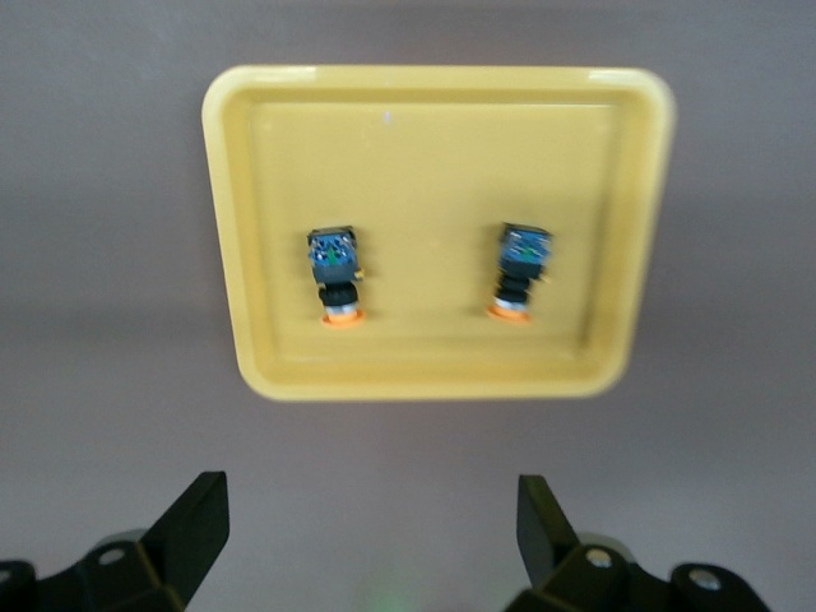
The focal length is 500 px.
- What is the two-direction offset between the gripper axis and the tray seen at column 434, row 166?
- Right 3.1cm / up 14.4cm
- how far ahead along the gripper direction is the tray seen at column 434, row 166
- About 24.1cm
